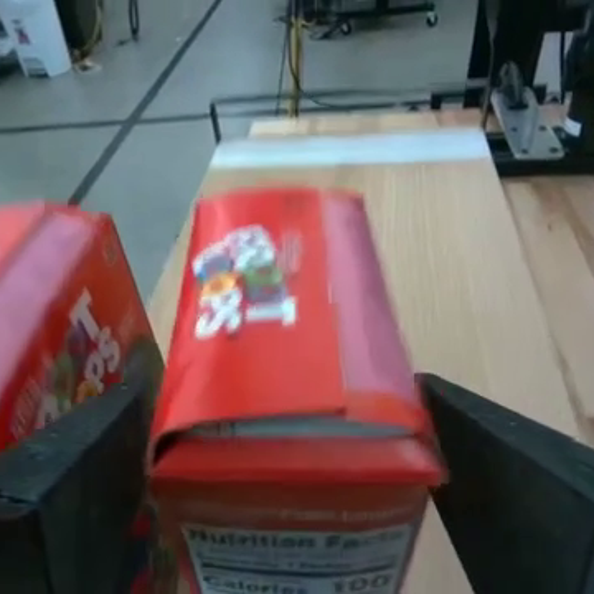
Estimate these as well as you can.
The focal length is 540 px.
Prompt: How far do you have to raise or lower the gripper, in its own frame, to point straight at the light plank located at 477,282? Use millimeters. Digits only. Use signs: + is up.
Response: -27

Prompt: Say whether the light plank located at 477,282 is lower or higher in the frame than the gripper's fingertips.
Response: higher

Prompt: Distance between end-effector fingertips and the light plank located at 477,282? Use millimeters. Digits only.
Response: 195

